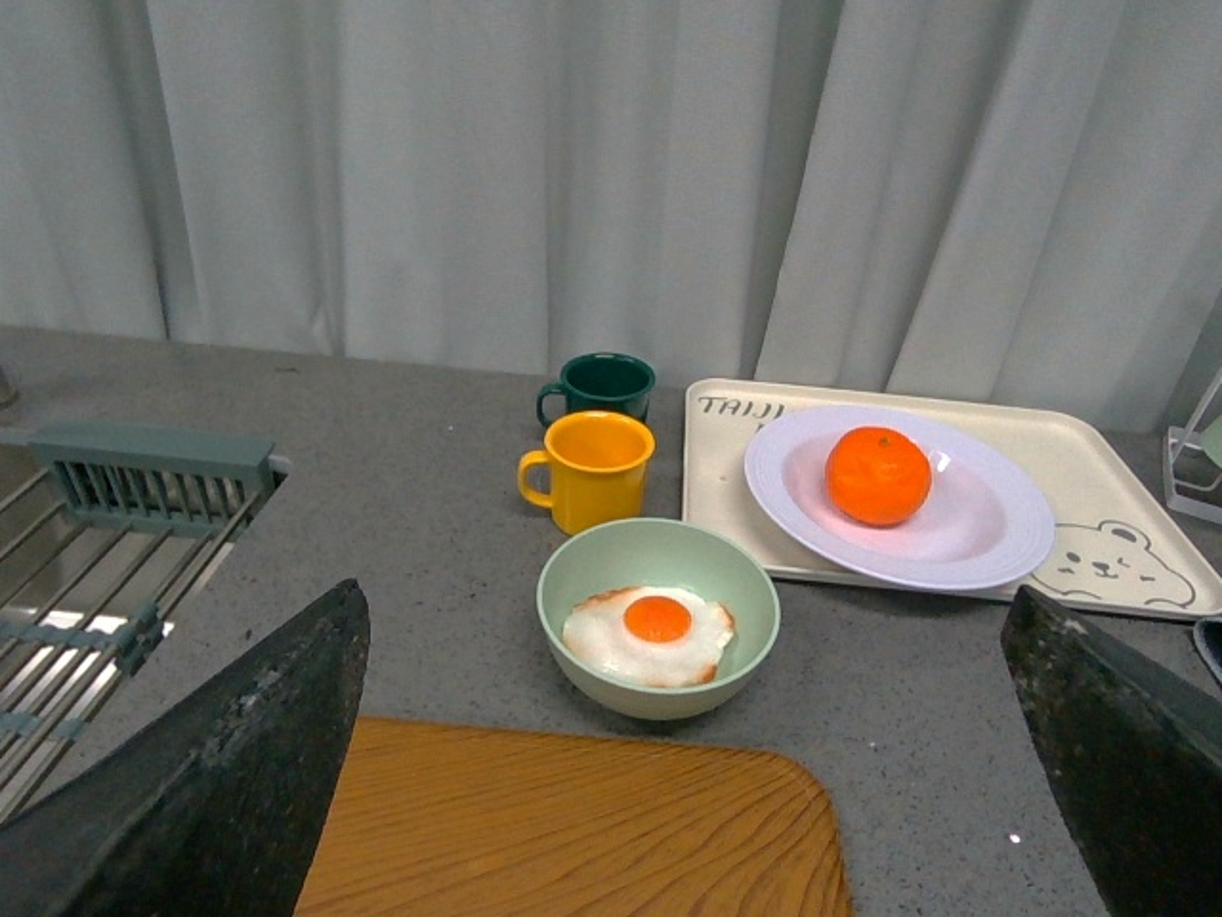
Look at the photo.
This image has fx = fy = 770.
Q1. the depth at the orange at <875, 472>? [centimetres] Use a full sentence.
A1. The camera sees the orange at <875, 472> at a depth of 54.5 centimetres.

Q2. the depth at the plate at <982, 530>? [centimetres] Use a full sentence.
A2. The camera sees the plate at <982, 530> at a depth of 57.6 centimetres.

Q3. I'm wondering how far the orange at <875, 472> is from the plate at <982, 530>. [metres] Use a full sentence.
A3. The straight-line distance between the plate at <982, 530> and the orange at <875, 472> is 0.108 metres.

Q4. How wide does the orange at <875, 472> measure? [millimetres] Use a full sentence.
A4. The width of the orange at <875, 472> is 75 millimetres.

